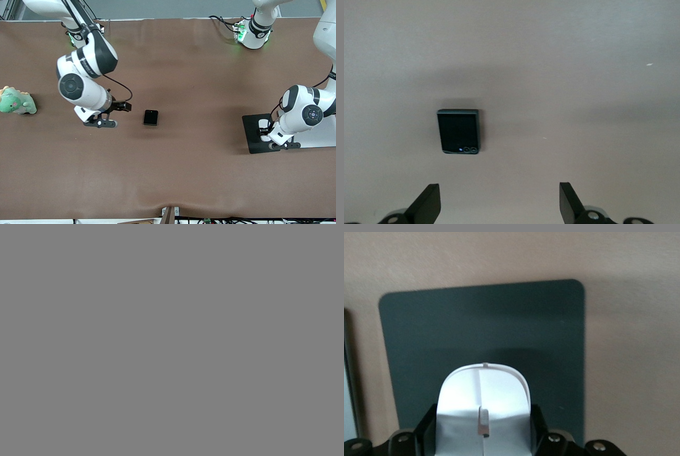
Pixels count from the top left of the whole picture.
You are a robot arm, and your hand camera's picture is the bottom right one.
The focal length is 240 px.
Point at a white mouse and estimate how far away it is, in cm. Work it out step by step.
Location: (482, 412)
Opposite edges: (437, 421), (529, 421)
Size in the image = 529 - 437 = 92 px
Real size ≈ 5.4 cm
Distance from the camera = focal length * real size / size in the image = 240 * 5.4 / 92 = 14.1 cm
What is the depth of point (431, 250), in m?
0.181
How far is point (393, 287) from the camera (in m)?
0.186
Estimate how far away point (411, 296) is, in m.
0.187
